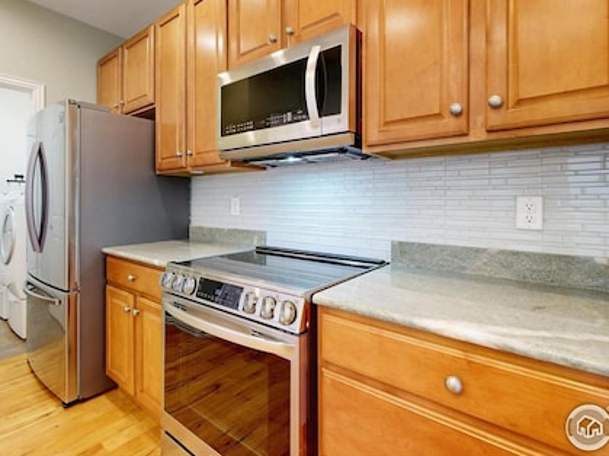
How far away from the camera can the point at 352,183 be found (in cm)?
169

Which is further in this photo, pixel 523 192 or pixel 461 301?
pixel 523 192

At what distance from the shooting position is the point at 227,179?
220 centimetres

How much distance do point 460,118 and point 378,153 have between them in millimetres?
299

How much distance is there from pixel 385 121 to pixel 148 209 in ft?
5.24

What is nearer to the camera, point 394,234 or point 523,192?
point 523,192

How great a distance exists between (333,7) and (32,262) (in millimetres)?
2295

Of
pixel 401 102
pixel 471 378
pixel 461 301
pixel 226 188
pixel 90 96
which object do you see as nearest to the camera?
pixel 471 378

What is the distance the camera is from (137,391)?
5.57 feet

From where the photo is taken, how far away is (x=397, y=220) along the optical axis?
5.14 ft

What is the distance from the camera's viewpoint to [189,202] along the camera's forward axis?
2421 mm

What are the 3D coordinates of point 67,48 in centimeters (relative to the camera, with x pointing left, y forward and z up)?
(181, 250, 136)

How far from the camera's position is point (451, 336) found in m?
0.80

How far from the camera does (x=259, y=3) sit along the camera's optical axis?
1.59 metres

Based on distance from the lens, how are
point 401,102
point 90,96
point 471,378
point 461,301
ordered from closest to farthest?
1. point 471,378
2. point 461,301
3. point 401,102
4. point 90,96

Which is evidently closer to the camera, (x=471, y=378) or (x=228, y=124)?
(x=471, y=378)

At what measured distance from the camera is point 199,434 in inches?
50.3

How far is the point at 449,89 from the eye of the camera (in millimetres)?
1128

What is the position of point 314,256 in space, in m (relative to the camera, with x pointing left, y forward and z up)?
(-0.04, 1.74, -0.15)

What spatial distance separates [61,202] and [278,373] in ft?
5.25

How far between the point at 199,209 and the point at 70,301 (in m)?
0.97

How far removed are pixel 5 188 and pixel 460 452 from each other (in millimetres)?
5201

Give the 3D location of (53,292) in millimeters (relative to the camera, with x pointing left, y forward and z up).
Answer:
(1492, 1881, -385)
